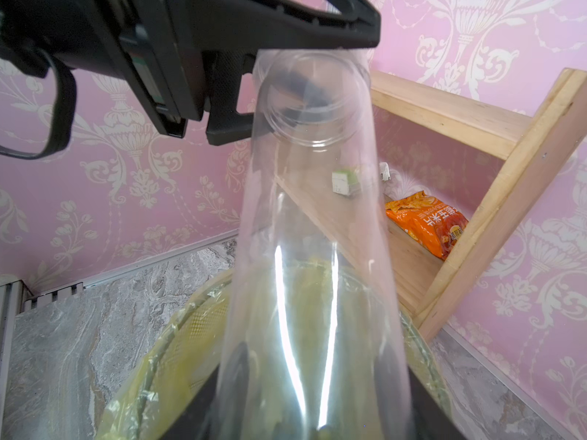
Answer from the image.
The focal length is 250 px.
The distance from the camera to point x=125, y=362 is 44.2 centimetres.
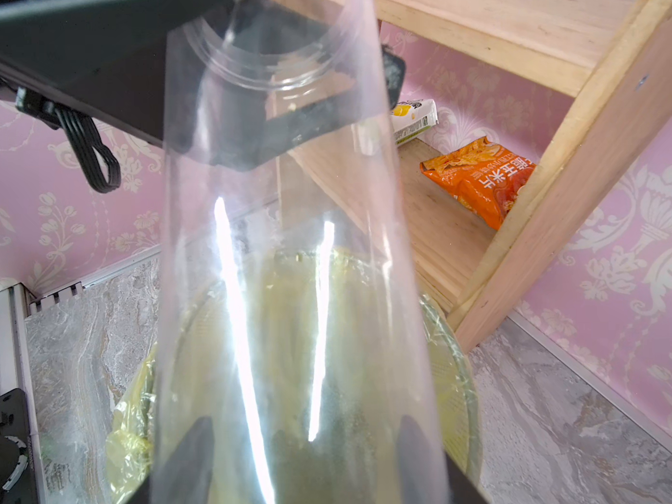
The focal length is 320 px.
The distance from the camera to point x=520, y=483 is 45.0 centimetres.
